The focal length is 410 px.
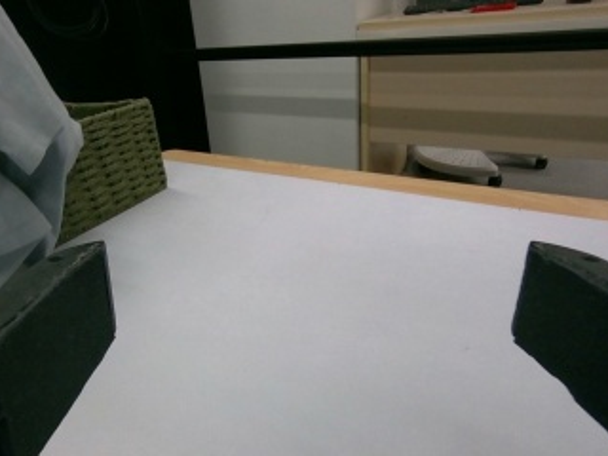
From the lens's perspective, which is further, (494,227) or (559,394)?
(494,227)

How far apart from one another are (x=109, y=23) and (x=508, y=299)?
1634 millimetres

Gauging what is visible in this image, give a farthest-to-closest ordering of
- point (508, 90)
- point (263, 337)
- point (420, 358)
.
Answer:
point (508, 90), point (263, 337), point (420, 358)

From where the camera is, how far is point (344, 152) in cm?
166.0

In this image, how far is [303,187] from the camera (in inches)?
20.35

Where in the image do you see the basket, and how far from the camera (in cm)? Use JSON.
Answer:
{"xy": [114, 158], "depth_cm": 47.1}

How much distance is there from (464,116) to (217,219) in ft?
3.948

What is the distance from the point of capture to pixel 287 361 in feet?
0.879

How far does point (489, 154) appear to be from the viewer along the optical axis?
2.035 metres

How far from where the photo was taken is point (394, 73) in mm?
1455

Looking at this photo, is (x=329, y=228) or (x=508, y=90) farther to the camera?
(x=508, y=90)

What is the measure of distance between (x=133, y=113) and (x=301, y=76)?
3.987 feet

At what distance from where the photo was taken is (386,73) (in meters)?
1.466

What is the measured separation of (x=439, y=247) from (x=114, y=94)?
5.070 feet

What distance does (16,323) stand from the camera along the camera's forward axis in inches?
2.30

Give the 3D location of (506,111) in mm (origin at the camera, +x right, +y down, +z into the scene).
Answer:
(634, -368, 1341)

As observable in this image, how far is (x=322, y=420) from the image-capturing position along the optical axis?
229mm

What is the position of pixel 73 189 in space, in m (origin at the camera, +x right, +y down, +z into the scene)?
(-0.252, -0.042, 0.432)
